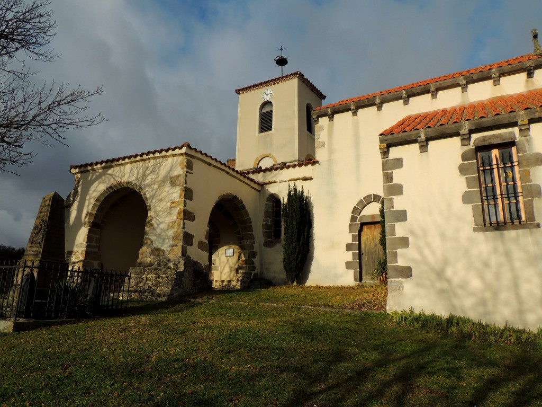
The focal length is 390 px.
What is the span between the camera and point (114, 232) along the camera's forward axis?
1388 centimetres

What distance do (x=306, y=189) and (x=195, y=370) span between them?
10.5 metres

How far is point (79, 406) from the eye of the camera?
3.61m

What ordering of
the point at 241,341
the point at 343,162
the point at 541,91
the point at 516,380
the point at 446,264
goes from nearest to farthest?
the point at 516,380 → the point at 241,341 → the point at 446,264 → the point at 541,91 → the point at 343,162

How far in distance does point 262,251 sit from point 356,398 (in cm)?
1089

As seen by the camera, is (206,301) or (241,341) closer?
(241,341)

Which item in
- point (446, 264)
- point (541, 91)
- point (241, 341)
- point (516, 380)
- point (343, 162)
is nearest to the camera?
point (516, 380)

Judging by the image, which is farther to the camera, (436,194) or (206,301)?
(206,301)

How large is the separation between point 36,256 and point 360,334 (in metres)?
6.54

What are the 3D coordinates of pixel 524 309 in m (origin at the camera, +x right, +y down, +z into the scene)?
(4.06, 1.70, 6.30)

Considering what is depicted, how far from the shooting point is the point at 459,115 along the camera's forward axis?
8.45 metres

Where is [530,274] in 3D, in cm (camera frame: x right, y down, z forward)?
(419, 115, 635)

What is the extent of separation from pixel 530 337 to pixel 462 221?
2101 mm

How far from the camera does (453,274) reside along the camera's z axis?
22.7 ft

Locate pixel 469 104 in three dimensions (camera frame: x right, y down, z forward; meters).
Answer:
(6.07, -3.03, 12.03)

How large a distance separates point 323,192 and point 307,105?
29.6ft

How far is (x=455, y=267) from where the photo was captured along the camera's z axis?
694 cm

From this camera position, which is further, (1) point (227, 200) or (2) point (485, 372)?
(1) point (227, 200)

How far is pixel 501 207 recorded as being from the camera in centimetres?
698

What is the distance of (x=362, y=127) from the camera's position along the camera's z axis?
13891 millimetres

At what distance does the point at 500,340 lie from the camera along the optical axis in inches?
229

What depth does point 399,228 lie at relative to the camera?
298 inches

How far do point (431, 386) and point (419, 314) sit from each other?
119 inches
